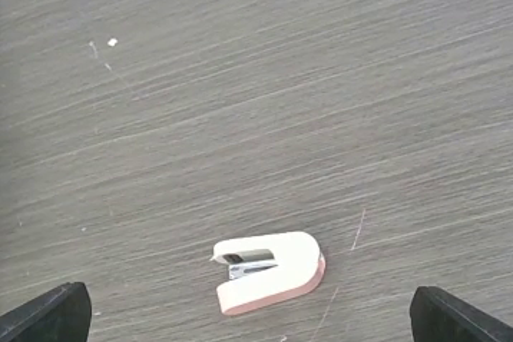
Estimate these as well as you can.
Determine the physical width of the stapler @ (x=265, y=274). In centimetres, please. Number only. 3.9
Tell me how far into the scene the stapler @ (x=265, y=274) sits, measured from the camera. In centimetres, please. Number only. 32.6
